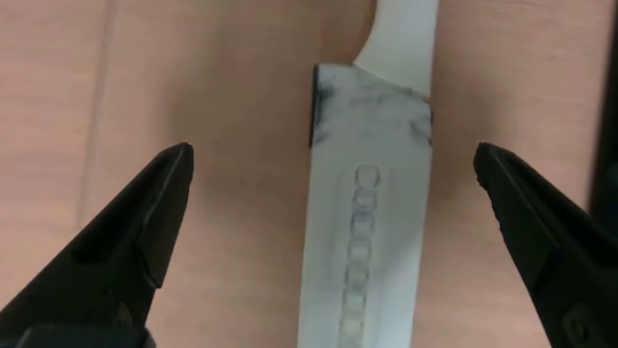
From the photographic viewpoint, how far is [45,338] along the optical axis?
6.0cm

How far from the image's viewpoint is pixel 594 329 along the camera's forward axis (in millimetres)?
77

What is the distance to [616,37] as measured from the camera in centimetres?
15.1

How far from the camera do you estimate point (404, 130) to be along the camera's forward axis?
136 millimetres

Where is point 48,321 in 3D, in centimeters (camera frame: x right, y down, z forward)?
(-4.5, 2.5, 6.5)

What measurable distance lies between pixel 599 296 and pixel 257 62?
129 millimetres

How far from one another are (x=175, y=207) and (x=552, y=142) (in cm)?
15.0

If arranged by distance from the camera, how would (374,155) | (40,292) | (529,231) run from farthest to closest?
(374,155), (529,231), (40,292)

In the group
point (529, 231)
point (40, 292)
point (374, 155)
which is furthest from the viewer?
point (374, 155)

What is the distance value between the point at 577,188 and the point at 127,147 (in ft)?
0.618

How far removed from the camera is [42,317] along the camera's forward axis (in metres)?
0.066

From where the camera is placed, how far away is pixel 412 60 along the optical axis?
0.455ft

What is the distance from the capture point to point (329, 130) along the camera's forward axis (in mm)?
134

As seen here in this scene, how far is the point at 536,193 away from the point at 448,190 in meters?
0.055

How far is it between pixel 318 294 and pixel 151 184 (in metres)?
0.071

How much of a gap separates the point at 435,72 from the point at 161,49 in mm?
112

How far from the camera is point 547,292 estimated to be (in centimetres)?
9.3

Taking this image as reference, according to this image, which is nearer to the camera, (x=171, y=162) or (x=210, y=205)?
(x=171, y=162)

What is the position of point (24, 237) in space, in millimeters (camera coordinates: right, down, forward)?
(-118, 26, 155)

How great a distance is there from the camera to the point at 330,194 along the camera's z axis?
136mm

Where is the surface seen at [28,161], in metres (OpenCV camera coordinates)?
(-0.115, -0.005, 0.152)

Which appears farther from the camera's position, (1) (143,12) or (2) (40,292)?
(1) (143,12)

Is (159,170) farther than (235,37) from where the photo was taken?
No
